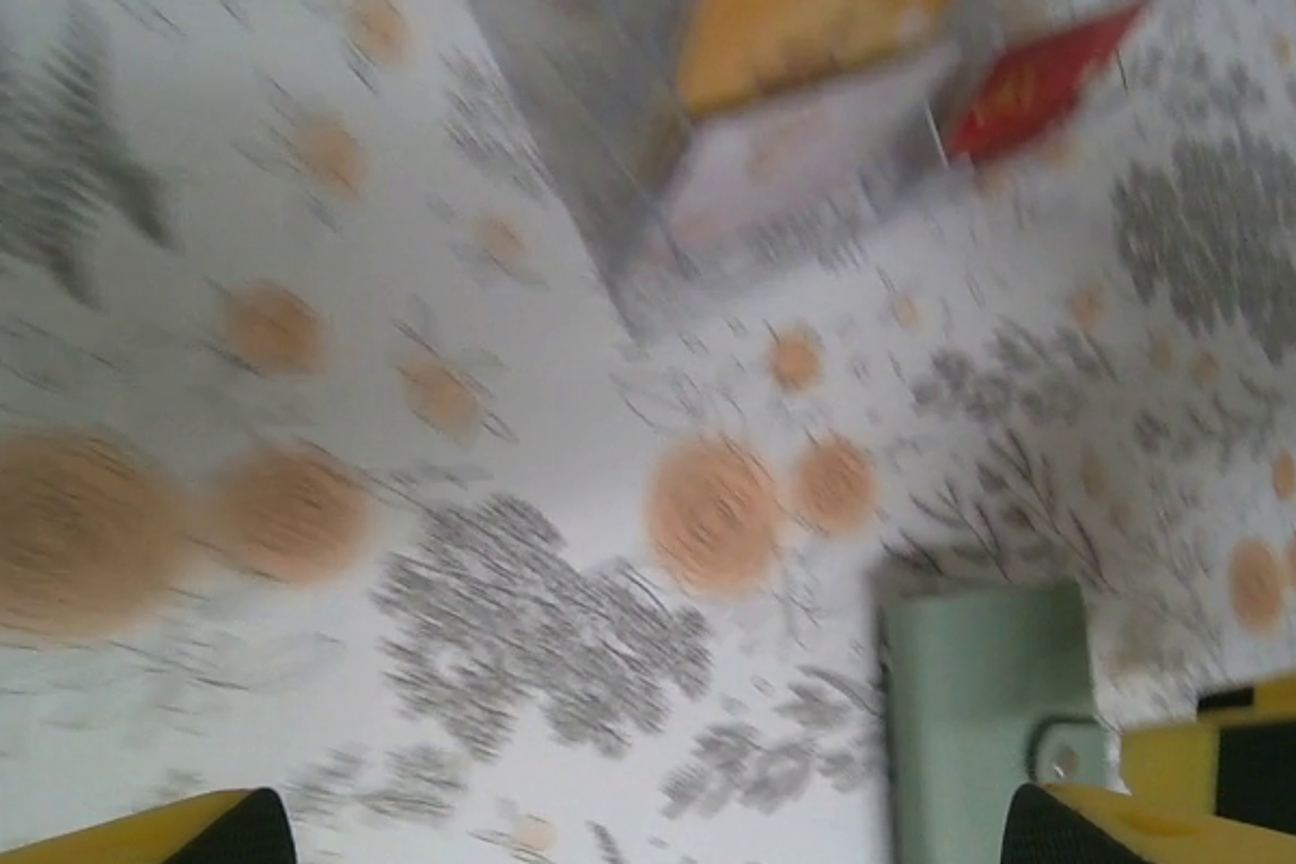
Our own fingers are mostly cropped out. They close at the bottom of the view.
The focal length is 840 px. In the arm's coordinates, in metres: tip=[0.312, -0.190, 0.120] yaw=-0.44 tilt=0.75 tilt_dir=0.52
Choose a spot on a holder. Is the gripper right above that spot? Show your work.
Holder: pixel (986, 755)
Going straight down, the gripper lands at: (423, 736)
Gap right in the image ≈ 0.152 m
Gap up in the image ≈ -0.013 m
Image right, in the arm's axes = (cos(yaw), sin(yaw)) = (cos(-0.44), sin(-0.44)) = (0.905, -0.426)
Image up, in the arm's axes = (-sin(yaw), cos(yaw)) = (0.426, 0.905)
Move = gap right × image right + gap up × image up = 0.152 × (0.905, -0.426) + (-0.013) × (0.426, 0.905) = (0.132, -0.077) m
Goal = tip + move = (0.312, -0.190) + (0.132, -0.077) = (0.444, -0.267) m
Distance to move = √(0.132² + (-0.077)²) = 0.153 m
Lined up (within 0.02 m)? 0.153 ≥ 0.02, so no
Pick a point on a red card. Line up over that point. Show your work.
Red card: pixel (1033, 76)
Going straight down, the gripper lands at: (423, 736)
Gap right in the image ≈ 0.168 m
Gap up in the image ≈ 0.185 m
Image right, in the arm's axes = (cos(yaw), sin(yaw)) = (cos(-0.44), sin(-0.44)) = (0.905, -0.426)
Image up, in the arm's axes = (-sin(yaw), cos(yaw)) = (0.426, 0.905)
Move = gap right × image right + gap up × image up = 0.168 × (0.905, -0.426) + 0.185 × (0.426, 0.905) = (0.231, 0.096) m
Goal = tip + move = (0.312, -0.190) + (0.231, 0.096) = (0.543, -0.094) m
Distance to move = √(0.231² + 0.096²) = 0.250 m
Lined up before the move (within 0.02 m)? 0.250 ≥ 0.02, so no
